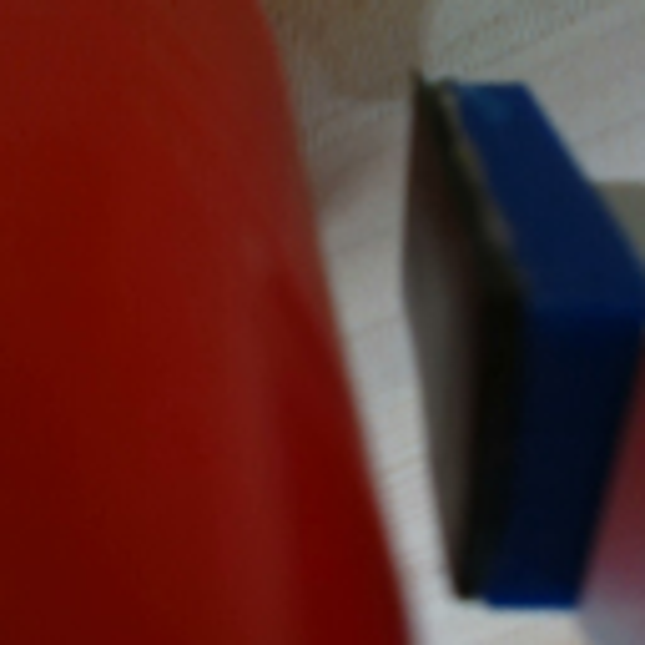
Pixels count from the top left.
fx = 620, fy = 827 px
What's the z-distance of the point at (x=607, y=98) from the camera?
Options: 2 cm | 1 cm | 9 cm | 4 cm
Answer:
9 cm
